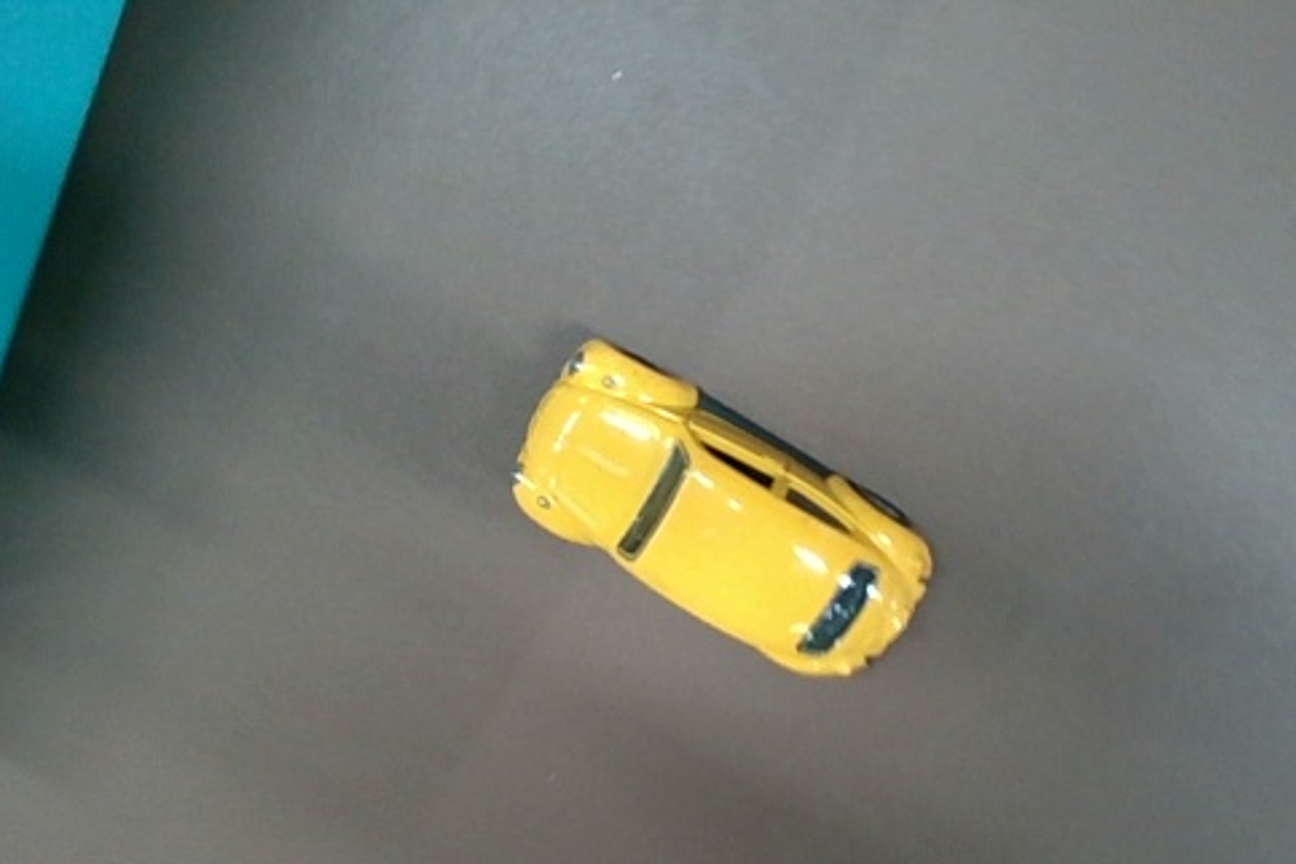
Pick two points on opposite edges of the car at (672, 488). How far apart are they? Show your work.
True size ≈ 10.4 cm
Edge pixels: (538, 410), (908, 627)
Apparent size = √((908 - 538)² + (627 - 410)²) = 429 px
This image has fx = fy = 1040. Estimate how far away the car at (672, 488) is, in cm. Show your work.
Depth = focal length × true size / apparent size = 1040 × 10.4 / 429 = 25.2 cm
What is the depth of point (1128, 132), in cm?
23.2
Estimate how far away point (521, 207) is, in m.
0.251
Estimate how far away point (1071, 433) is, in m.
0.254
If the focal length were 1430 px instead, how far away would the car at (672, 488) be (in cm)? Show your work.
Depth = focal length × true size / apparent size = 1430 × 10.4 / 429 = 34.7 cm
